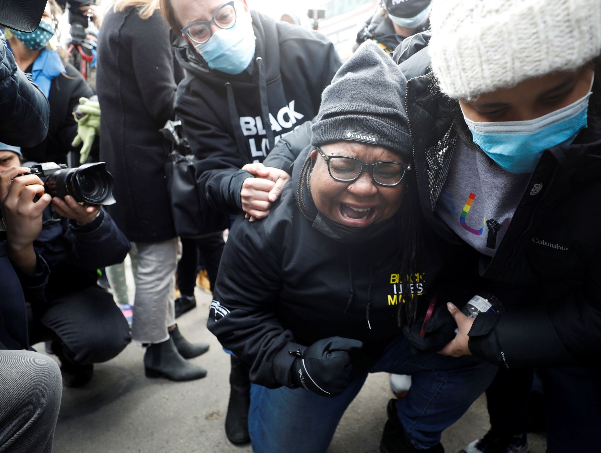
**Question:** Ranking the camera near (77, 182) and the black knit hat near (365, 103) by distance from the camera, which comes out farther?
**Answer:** the camera

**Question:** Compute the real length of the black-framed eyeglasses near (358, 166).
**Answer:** approx. 0.13 metres

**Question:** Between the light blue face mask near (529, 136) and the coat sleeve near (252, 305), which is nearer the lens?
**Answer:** the light blue face mask

